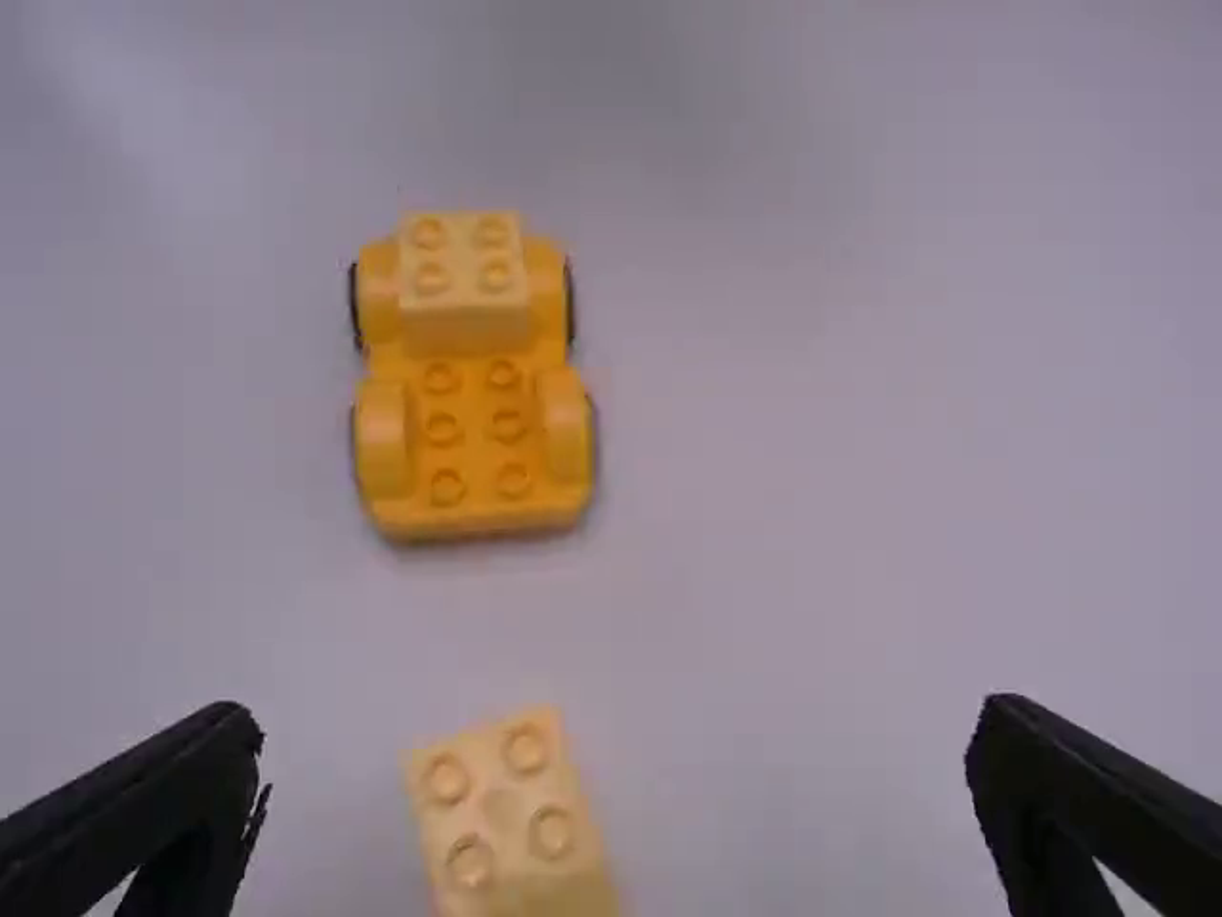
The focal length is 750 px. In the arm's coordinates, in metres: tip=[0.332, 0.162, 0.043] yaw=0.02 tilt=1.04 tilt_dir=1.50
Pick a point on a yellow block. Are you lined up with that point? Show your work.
Yellow block: at (510, 841)
Going straight down, the gripper lands at: (572, 820)
Gap right in the picture ≈ -0.011 m
Gap up in the picture ≈ -0.004 m
Picture right, in the arm's axes = (cos(yaw), sin(yaw)) = (cos(0.02), sin(0.02)) = (1.000, 0.020)
Picture up, in the arm's axes = (-sin(yaw), cos(yaw)) = (-0.020, 1.000)
Move = gap right × picture right + gap up × picture up = -0.011 × (1.000, 0.020) + (-0.004) × (-0.020, 1.000) = (-0.011, -0.004) m
Target = tip + move = (0.332, 0.162) + (-0.011, -0.004) = (0.321, 0.158) m
Length of the move = √((-0.011)² + (-0.004)²) = 0.012 m
Lined up (within 0.02 m)? 0.012 < 0.02, so yes
